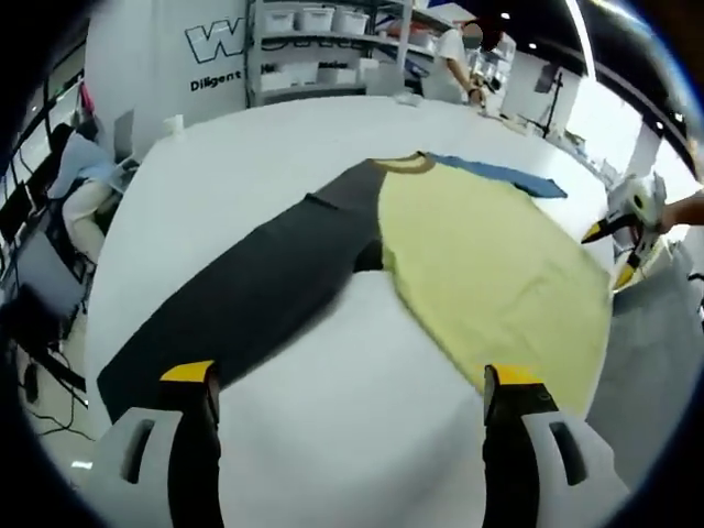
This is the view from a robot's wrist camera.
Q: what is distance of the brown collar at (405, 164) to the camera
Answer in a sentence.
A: The brown collar at (405, 164) sits about 14.1 inches away.
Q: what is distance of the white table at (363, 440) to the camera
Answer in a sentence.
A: The white table at (363, 440) sits about 4.6 inches away.
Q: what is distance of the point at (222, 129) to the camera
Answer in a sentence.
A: The point at (222, 129) sits about 20.5 inches away.
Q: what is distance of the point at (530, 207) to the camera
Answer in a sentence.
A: The point at (530, 207) sits about 13.1 inches away.
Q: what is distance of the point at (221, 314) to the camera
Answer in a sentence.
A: The point at (221, 314) sits about 6.5 inches away.
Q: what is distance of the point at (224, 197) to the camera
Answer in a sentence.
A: The point at (224, 197) sits about 10.9 inches away.
